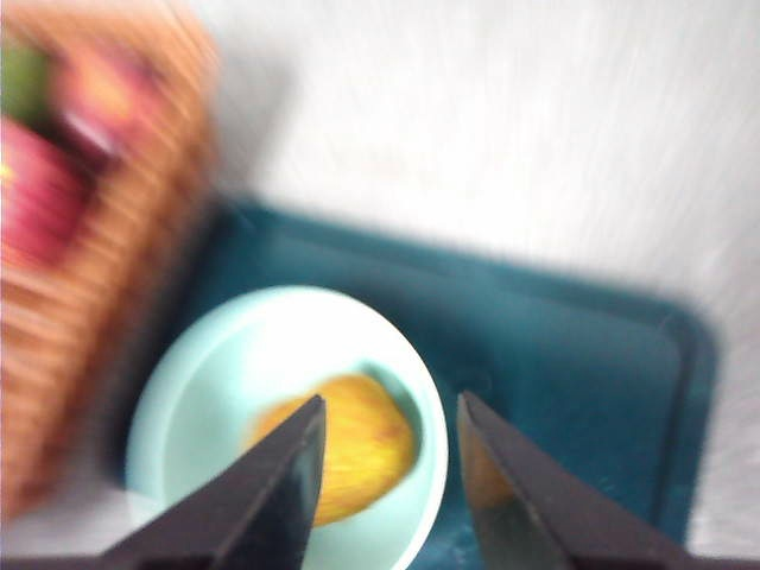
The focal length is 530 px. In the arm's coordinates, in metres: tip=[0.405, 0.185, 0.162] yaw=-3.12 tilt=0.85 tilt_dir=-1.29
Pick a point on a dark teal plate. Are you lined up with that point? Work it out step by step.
Dark teal plate: pixel (600, 371)
Spot straight below the gripper: (455, 458)
Gap right in the image ≈ 0.059 m
Gap up in the image ≈ 0.040 m
Image right, in the arm's axes = (cos(yaw), sin(yaw)) = (cos(-3.12), sin(-3.12)) = (-1.000, -0.022)
Image up, in the arm's axes = (-sin(yaw), cos(yaw)) = (0.022, -1.000)
Move = gap right · image right + gap up · image up = 0.059 · (-1.000, -0.022) + 0.040 · (0.022, -1.000) = (-0.058, -0.041) m
Goal = tip + move = (0.405, 0.185) + (-0.058, -0.041) = (0.347, 0.144) m
Distance to move = √((-0.058)² + (-0.041)²) = 0.071 m
Lined up (within 0.02 m)? 0.071 ≥ 0.02, so no
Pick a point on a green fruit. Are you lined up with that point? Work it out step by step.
Green fruit: pixel (25, 64)
Spot straight below the gripper: (455, 458)
Gap right in the image ≈ -0.222 m
Gap up in the image ≈ 0.209 m
Image right, in the arm's axes = (cos(yaw), sin(yaw)) = (cos(-3.12), sin(-3.12)) = (-1.000, -0.022)
Image up, in the arm's axes = (-sin(yaw), cos(yaw)) = (0.022, -1.000)
Move = gap right · image right + gap up · image up = -0.222 · (-1.000, -0.022) + 0.209 · (0.022, -1.000) = (0.227, -0.204) m
Goal = tip + move = (0.405, 0.185) + (0.227, -0.204) = (0.632, -0.019) m
Distance to move = √(0.227² + (-0.204)²) = 0.305 m
Lined up (within 0.02 m)? 0.305 ≥ 0.02, so no
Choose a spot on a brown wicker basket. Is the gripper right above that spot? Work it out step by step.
Brown wicker basket: pixel (67, 311)
Spot straight below the gripper: (455, 458)
Gap right in the image ≈ -0.164 m
Gap up in the image ≈ 0.063 m
Image right, in the arm's axes = (cos(yaw), sin(yaw)) = (cos(-3.12), sin(-3.12)) = (-1.000, -0.022)
Image up, in the arm's axes = (-sin(yaw), cos(yaw)) = (0.022, -1.000)
Move = gap right · image right + gap up · image up = -0.164 · (-1.000, -0.022) + 0.063 · (0.022, -1.000) = (0.165, -0.059) m
Goal = tip + move = (0.405, 0.185) + (0.165, -0.059) = (0.570, 0.126) m
Distance to move = √(0.165² + (-0.059)²) = 0.175 m
Lined up (within 0.02 m)? 0.175 ≥ 0.02, so no
